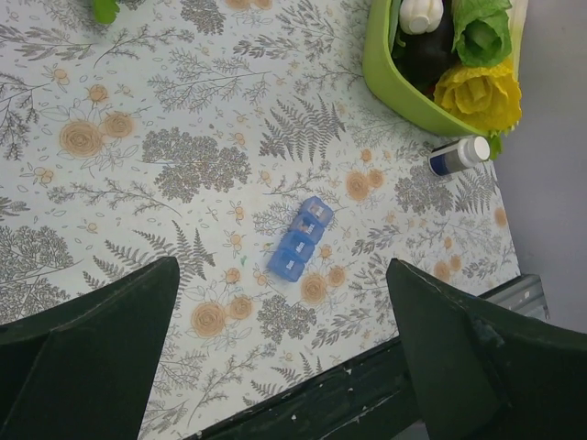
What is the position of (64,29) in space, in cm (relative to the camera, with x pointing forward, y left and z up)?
(37.9, 23.6, 20.7)

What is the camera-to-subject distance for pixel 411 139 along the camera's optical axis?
0.62 metres

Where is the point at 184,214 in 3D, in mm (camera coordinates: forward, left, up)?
(414, 117, 11)

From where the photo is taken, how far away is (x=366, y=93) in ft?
1.90

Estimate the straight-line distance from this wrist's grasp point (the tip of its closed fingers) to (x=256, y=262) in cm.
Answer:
30.3

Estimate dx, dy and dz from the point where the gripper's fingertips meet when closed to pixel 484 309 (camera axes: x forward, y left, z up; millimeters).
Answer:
(-58, -52, -4)

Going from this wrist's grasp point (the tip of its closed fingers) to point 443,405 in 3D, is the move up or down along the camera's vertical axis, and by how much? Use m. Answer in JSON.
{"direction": "down", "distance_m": 0.032}

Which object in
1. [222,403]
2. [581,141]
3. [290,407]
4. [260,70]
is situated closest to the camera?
[222,403]

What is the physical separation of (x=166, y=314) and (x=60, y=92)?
1.131 feet

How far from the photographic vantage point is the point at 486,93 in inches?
21.53

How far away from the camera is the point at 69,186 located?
0.36 m

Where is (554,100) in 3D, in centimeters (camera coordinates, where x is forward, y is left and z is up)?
(65.5, -49.4, 22.7)

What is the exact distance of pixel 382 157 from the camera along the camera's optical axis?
0.58 m

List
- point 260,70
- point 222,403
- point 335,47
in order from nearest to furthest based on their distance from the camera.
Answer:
1. point 222,403
2. point 260,70
3. point 335,47

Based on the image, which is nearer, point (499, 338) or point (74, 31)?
point (499, 338)

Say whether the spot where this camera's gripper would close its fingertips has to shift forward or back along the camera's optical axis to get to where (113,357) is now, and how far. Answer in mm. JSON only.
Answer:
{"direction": "back", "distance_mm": 54}

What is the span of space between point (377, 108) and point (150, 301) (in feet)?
1.80

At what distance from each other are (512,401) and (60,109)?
1.425 ft

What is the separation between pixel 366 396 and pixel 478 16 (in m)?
0.54

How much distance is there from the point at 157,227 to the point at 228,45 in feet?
0.85

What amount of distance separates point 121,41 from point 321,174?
0.30m

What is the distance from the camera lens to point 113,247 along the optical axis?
373 millimetres

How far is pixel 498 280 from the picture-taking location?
684 millimetres

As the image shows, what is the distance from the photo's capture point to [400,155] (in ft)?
1.97

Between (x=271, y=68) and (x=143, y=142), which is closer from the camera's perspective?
(x=143, y=142)

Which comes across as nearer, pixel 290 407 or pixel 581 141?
pixel 290 407

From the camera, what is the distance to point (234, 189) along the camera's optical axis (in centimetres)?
44.8
